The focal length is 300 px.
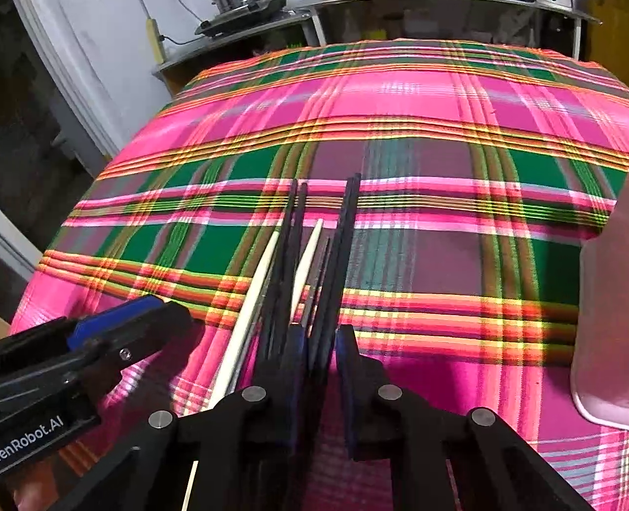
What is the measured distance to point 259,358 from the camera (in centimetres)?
12.8

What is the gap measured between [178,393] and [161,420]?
0.253ft

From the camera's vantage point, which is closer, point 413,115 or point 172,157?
point 413,115

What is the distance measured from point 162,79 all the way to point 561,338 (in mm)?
1503

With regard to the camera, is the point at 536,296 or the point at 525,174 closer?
the point at 536,296

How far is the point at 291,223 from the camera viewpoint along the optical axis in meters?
0.174

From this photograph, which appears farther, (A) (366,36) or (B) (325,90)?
(A) (366,36)

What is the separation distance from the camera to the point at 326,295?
140 millimetres

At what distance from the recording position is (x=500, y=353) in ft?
0.337

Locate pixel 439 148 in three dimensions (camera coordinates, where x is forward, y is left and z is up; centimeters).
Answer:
(17.8, -8.1, 7.0)

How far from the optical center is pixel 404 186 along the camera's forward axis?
16.8cm

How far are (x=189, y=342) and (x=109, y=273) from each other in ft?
0.374

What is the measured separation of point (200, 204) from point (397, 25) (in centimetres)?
134.3

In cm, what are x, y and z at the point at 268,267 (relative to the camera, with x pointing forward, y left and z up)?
(16.0, 2.4, -0.6)

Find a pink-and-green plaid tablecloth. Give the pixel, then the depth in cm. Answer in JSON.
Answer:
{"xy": [443, 135], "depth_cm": 18.5}

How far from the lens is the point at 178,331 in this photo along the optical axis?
0.128 m

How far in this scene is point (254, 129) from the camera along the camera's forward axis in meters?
0.256

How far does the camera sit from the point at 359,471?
0.302 feet
